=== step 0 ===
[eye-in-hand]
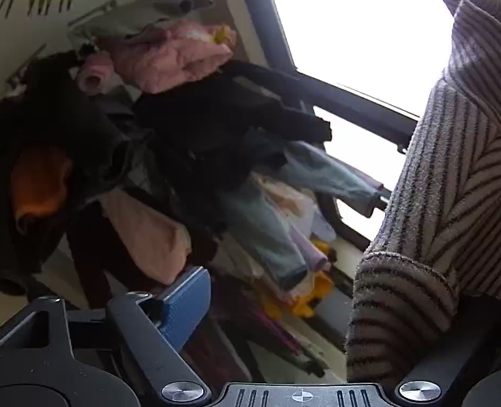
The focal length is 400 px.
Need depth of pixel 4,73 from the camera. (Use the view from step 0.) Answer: 1.13 m
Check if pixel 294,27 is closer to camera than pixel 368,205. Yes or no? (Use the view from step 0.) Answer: No
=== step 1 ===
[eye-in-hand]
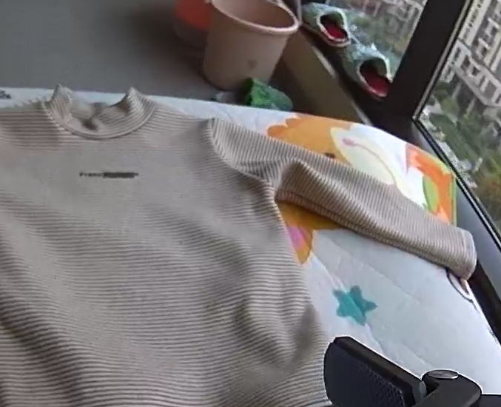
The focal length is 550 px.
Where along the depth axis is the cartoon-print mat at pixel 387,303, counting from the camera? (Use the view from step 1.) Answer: 0.52 m
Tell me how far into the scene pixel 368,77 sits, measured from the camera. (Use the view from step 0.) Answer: 1.57 m
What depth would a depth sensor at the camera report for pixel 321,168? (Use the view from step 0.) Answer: 1.37 m
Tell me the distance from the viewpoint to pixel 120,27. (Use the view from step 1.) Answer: 1.93 m
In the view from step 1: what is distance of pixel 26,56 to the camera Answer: 1.63 m
